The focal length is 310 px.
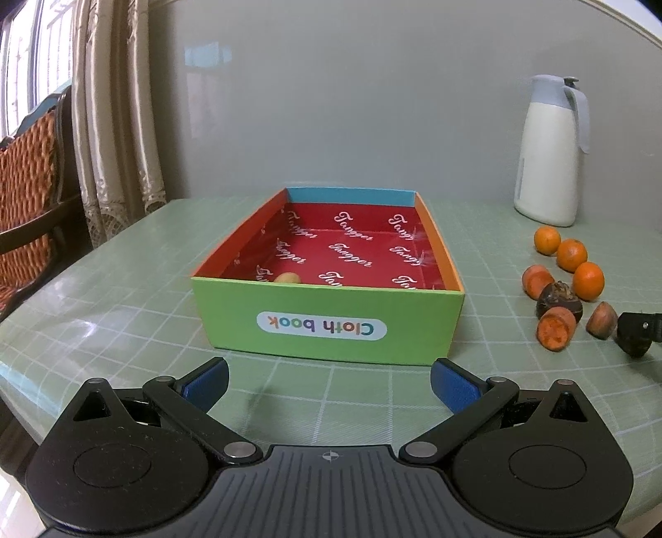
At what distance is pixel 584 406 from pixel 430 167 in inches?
22.04

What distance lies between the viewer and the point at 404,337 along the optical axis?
17.6 cm

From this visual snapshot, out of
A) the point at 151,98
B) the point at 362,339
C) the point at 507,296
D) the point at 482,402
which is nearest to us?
the point at 482,402

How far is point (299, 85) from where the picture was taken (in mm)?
506

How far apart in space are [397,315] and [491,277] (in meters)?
0.175

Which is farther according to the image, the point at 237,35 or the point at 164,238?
the point at 237,35

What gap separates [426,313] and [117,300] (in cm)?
28.5

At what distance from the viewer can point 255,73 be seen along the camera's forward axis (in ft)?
1.653

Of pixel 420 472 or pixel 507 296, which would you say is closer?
pixel 420 472

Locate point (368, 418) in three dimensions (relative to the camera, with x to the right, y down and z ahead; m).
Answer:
(0.020, 0.071, 0.155)

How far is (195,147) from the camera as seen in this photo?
0.603 m

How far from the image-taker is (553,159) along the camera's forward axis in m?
0.372

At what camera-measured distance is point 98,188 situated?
50.4 centimetres

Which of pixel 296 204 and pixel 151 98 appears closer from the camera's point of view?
pixel 296 204

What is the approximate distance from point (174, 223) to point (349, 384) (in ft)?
1.394

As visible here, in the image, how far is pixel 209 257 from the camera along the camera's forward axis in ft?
0.657

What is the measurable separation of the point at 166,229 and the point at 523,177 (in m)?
0.605

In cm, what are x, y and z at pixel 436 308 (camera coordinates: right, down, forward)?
(5.8, 1.2, 16.2)

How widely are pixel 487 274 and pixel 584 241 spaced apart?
272 mm

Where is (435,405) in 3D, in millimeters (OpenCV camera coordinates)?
(60, 68, 159)

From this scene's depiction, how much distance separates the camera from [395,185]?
57.5cm

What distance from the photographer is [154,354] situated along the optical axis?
19.6 centimetres

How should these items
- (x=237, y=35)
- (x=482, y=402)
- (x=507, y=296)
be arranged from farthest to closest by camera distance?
(x=237, y=35)
(x=507, y=296)
(x=482, y=402)
